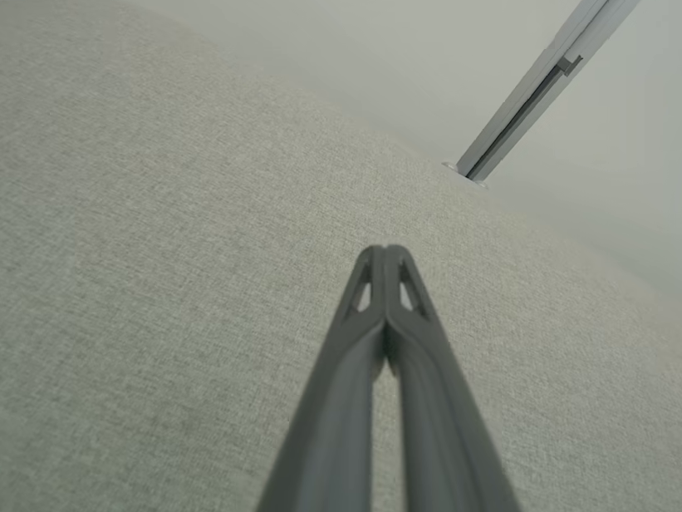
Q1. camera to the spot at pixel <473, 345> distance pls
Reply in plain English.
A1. The camera is 0.255 meters from the spot at pixel <473, 345>.

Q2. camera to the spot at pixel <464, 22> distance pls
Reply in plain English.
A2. The camera is 0.586 meters from the spot at pixel <464, 22>.

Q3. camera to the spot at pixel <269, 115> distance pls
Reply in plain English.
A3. The camera is 0.349 meters from the spot at pixel <269, 115>.

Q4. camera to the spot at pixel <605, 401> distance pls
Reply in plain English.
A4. The camera is 0.270 meters from the spot at pixel <605, 401>.

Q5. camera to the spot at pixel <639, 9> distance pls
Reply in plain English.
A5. The camera is 0.505 meters from the spot at pixel <639, 9>.

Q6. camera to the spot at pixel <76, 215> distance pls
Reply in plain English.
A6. The camera is 0.215 meters from the spot at pixel <76, 215>.

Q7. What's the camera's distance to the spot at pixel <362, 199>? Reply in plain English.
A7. Somewhere near 0.313 meters.

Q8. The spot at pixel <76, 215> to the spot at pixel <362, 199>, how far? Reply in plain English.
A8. About 0.178 meters.

